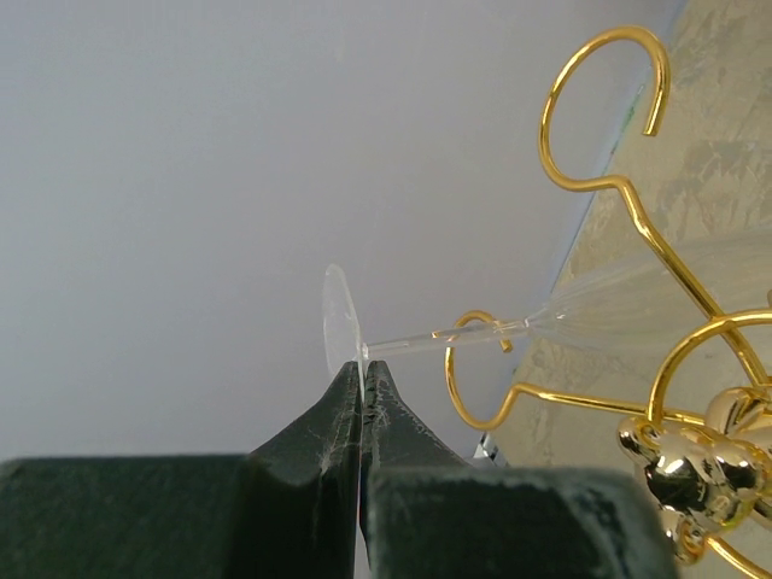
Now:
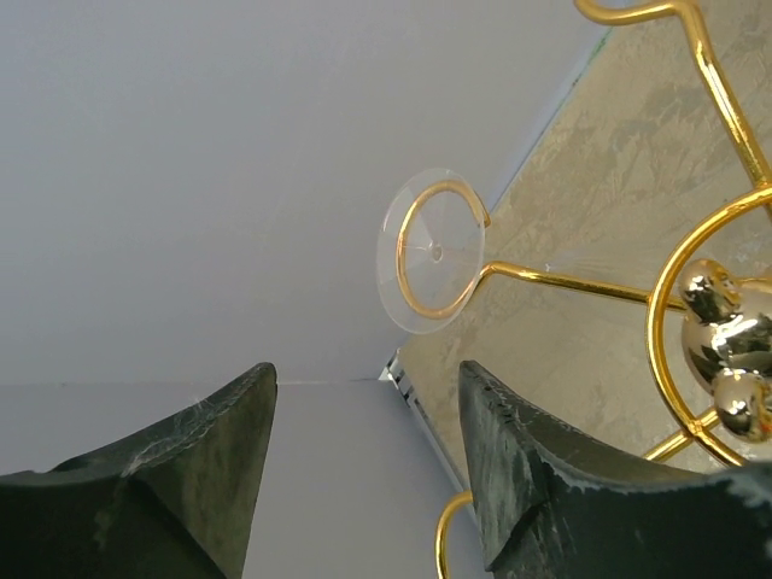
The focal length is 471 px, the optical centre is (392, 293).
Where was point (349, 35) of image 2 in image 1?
[393, 163]
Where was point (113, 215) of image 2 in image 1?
[220, 344]
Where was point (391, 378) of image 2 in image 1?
[486, 454]
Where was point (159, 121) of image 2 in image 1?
[248, 263]
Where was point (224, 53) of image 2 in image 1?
[293, 201]
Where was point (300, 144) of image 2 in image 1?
[365, 258]
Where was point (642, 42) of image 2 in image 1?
[668, 107]
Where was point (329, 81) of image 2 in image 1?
[382, 202]
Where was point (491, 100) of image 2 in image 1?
[533, 184]
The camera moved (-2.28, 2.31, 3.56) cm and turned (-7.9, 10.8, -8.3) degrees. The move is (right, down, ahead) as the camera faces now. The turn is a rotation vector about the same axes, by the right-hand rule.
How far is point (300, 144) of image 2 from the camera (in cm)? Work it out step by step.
Same point in image 1: (365, 258)
Lens distortion: small
Without the rotation = (365, 258) rotated by (7.9, -10.8, 8.3) degrees = (283, 179)
Parallax in y = 179 - 144 = 35 px
Pixels from centre = 179 - 293 = -114 px
Depth = (focal length · move down - pixels from centre · move ahead) / parallax = (471 · 2.31 - (-114) · 3.56) / 35 = (1088.01 - (-405.84)) / 35 = 1493.85 / 35 = 42.7 cm
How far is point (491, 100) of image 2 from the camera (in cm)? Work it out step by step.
Same point in image 1: (533, 184)
Lens distortion: small
Without the rotation = (533, 184) rotated by (7.9, -10.8, 8.3) degrees = (463, 135)
Parallax in y = 135 - 100 = 35 px
Pixels from centre = 135 - 293 = -158 px
Depth = (focal length · move down - pixels from centre · move ahead) / parallax = (471 · 2.31 - (-158) · 3.56) / 35 = (1088.01 - (-562.48)) / 35 = 1650.49 / 35 = 47.2 cm
